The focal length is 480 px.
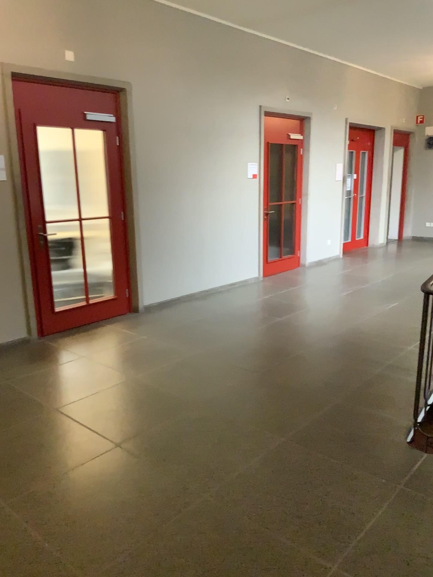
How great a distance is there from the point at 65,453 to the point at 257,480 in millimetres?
1081

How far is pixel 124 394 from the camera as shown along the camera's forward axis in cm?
342

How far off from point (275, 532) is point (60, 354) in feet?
8.96

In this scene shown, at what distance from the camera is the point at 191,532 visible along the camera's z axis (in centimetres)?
208

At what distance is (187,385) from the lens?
357 cm

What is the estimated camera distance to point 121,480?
2.44 meters

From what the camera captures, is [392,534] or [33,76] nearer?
[392,534]

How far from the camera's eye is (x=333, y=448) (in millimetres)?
2713

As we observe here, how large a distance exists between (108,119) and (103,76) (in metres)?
0.40

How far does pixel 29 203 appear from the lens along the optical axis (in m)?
4.39

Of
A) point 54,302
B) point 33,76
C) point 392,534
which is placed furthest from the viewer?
point 54,302

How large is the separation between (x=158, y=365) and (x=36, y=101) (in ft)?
8.59

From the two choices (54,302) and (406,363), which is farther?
(54,302)

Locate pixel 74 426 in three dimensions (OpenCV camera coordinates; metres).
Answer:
(-0.88, 0.89, 2.97)

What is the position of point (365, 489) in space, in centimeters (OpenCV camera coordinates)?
(73, 101, 235)

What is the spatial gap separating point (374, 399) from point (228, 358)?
1.27m

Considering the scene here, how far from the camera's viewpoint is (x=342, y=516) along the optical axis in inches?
85.0

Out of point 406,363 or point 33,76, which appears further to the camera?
point 33,76

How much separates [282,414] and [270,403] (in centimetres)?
17

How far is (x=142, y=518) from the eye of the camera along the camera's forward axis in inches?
85.3

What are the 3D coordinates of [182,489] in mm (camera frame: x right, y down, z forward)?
(-162, 1021, 2365)

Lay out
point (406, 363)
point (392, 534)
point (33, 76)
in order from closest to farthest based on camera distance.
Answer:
point (392, 534) < point (406, 363) < point (33, 76)

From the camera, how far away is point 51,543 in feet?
6.64
